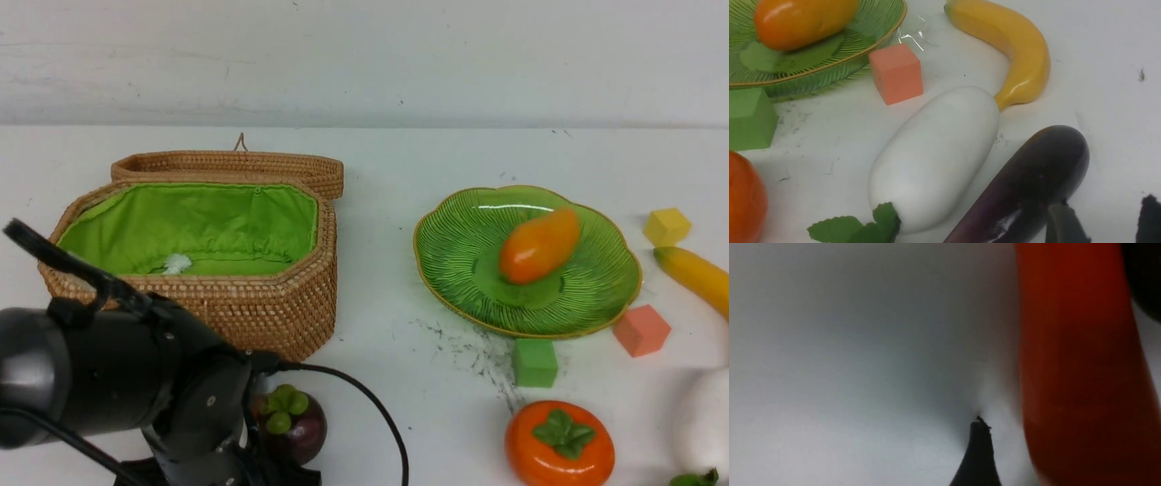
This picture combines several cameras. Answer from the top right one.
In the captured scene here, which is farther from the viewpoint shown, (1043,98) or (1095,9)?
(1095,9)

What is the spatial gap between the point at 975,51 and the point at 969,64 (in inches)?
0.90

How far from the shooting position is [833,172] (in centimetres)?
29.7

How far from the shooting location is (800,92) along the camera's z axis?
35.2 centimetres

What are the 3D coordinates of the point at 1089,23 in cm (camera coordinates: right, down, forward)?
(15.1, -10.2, 43.0)

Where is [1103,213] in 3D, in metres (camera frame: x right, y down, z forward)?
(0.102, 0.059, 0.261)

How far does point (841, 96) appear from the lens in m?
0.36

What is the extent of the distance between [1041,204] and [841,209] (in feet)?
0.43

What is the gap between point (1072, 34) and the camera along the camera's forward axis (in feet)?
1.37

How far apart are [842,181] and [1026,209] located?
0.448 feet

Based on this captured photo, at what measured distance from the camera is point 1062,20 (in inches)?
17.32

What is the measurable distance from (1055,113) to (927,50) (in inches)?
5.92

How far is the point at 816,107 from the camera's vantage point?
0.35m

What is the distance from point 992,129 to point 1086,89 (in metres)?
0.12

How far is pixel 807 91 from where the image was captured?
353mm

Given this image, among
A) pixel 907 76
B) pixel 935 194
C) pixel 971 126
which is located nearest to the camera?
pixel 935 194

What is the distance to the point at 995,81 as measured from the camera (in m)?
0.37

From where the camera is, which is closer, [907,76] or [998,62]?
[907,76]

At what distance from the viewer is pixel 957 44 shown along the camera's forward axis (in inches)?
16.49

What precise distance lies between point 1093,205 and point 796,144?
0.23 meters

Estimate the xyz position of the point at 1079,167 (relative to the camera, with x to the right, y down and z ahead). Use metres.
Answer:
(0.083, 0.028, 0.249)

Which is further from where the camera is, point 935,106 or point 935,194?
point 935,106

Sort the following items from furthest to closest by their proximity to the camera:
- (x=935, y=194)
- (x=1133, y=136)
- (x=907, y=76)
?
(x=907, y=76) → (x=1133, y=136) → (x=935, y=194)
